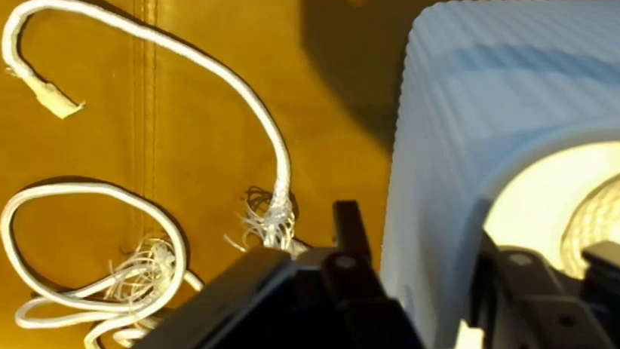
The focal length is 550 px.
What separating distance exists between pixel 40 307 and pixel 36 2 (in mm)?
217

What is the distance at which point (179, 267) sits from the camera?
362mm

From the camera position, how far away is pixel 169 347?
0.096 metres

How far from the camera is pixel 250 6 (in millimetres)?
290

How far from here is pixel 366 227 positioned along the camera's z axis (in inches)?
13.23

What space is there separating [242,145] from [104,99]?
0.085 metres

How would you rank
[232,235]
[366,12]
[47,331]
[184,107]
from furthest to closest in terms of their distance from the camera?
1. [47,331]
2. [232,235]
3. [184,107]
4. [366,12]

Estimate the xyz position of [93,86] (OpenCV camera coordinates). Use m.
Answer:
(-0.126, -0.051, 0.320)

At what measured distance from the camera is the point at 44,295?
0.385 meters

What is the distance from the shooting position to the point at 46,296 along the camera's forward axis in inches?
15.17

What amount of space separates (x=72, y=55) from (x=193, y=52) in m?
0.072

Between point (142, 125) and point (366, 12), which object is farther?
point (142, 125)

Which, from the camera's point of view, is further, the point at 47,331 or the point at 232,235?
the point at 47,331

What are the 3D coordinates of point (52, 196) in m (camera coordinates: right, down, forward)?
(-0.166, 0.014, 0.356)

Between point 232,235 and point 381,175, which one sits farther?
point 232,235

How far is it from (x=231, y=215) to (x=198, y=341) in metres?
0.252

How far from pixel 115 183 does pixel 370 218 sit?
161 millimetres

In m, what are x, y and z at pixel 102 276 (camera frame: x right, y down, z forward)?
(-0.144, 0.071, 0.382)

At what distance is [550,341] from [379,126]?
0.225 m

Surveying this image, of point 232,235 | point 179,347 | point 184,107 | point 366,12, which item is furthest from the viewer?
point 232,235

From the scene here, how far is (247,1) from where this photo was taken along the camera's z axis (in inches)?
11.36

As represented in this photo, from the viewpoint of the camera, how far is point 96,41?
308mm

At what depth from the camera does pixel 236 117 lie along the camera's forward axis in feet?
1.045
